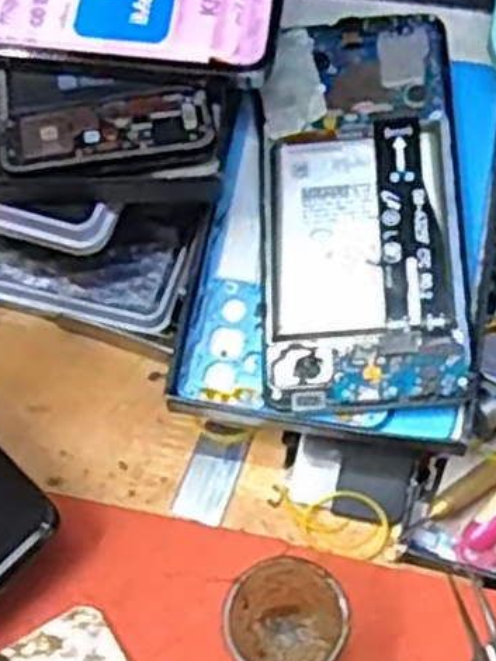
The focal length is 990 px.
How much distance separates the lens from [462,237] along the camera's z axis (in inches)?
13.50

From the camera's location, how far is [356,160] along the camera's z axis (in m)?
0.359

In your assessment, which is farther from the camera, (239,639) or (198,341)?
(198,341)

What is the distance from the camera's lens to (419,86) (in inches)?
14.35

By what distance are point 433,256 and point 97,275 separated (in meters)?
0.131

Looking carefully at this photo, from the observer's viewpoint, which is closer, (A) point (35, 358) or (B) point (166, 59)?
(B) point (166, 59)

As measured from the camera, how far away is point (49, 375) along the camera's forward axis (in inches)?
15.17

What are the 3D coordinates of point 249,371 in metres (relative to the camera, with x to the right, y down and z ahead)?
(0.001, 0.014, 0.346)

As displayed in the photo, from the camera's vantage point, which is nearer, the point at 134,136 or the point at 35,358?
the point at 134,136

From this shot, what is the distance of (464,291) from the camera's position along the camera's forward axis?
334mm

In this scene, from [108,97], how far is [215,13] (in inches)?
1.84

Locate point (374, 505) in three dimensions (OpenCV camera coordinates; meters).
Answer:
(0.045, 0.063, 0.347)

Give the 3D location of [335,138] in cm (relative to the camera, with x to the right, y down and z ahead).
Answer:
(3.2, -7.0, 36.5)

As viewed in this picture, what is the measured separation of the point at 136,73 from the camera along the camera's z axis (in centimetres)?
34.6

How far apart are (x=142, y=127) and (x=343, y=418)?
0.393 ft

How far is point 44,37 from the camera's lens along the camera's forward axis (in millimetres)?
347

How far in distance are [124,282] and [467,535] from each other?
0.526ft

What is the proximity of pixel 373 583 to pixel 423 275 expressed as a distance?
4.23 inches

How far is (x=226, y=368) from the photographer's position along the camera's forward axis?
347 mm

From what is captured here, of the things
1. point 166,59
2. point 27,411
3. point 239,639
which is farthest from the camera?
point 27,411

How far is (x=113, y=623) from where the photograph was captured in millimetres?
331

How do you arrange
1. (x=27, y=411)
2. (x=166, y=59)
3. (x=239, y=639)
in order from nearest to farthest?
(x=239, y=639) < (x=166, y=59) < (x=27, y=411)

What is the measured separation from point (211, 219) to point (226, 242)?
10 millimetres
